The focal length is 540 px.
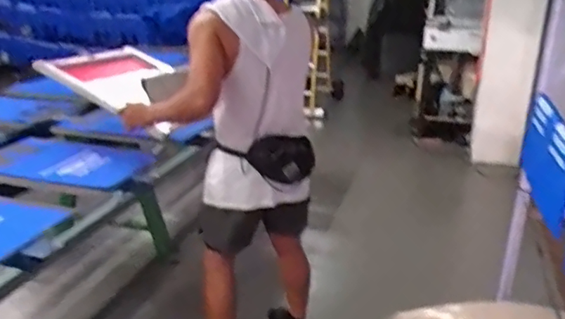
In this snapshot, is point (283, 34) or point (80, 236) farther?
point (80, 236)

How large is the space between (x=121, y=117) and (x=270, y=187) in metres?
0.671

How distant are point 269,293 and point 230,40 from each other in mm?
1061

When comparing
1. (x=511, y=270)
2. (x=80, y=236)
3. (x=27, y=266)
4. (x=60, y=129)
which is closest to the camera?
(x=27, y=266)

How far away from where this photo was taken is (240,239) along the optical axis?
1.911 m

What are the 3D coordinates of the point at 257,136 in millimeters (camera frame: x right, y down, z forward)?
(-80, -72, 1725)

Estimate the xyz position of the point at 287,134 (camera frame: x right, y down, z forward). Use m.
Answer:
(0.015, -0.082, 1.784)

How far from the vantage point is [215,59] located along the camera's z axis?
1.644m

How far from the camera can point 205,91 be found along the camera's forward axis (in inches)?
68.72

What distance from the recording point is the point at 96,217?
9.009 feet

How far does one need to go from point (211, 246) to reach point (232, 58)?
691 millimetres

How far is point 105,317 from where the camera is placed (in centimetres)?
226.1

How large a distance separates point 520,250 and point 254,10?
1.328 m

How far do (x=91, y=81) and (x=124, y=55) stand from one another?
0.694 feet

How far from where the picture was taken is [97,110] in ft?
8.382

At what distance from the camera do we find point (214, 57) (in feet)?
5.355

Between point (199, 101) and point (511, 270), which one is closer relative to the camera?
point (199, 101)

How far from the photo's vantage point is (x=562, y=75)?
1.775 m

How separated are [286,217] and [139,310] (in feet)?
2.683

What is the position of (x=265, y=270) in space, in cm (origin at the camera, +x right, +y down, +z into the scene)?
(-6.6, 42.3, 205.9)

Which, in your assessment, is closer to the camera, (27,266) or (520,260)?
(27,266)

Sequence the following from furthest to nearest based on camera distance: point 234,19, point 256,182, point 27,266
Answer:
point 256,182 > point 234,19 > point 27,266

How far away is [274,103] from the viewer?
65.49 inches
